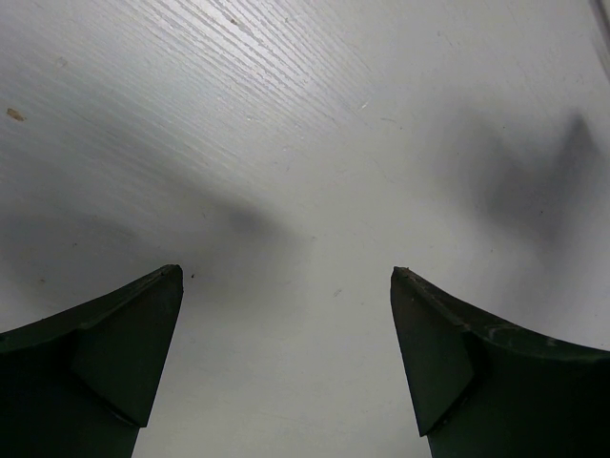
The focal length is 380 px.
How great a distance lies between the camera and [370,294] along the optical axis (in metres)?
0.269

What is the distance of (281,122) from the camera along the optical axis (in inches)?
7.72

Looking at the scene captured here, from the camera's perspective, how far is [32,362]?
0.068 m

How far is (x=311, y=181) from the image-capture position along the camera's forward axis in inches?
8.50

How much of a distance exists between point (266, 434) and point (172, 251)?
17.5cm

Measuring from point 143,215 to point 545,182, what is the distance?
0.964ft

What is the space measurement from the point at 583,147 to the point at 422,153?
0.157 metres

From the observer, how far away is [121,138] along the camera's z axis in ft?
0.563

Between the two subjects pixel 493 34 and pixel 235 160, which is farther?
pixel 493 34

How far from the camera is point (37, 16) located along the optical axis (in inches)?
5.67

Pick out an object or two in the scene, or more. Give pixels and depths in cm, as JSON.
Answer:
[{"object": "white tabletop", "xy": [315, 144], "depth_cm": 20.8}]

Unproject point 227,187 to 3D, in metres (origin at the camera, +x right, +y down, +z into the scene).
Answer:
(-0.037, -0.024, 0.199)

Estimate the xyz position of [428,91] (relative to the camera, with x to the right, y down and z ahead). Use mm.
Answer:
(77, -84, 221)

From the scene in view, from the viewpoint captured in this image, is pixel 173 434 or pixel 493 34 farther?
pixel 173 434

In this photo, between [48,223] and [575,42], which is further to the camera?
[575,42]

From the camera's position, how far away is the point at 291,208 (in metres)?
0.218

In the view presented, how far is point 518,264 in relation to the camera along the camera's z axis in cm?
32.1

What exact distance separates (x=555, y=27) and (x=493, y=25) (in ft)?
0.170
